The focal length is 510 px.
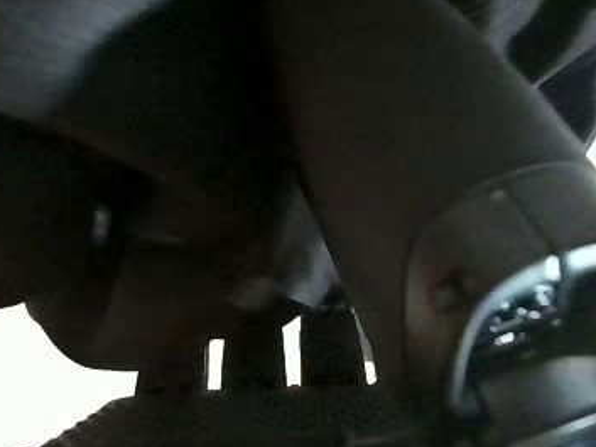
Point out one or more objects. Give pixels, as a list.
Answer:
- black garment (98, 9)

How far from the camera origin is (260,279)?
10.8 centimetres

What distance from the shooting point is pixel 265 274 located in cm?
10.8

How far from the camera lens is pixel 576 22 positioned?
0.114 meters

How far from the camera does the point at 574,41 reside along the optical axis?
11.6 centimetres
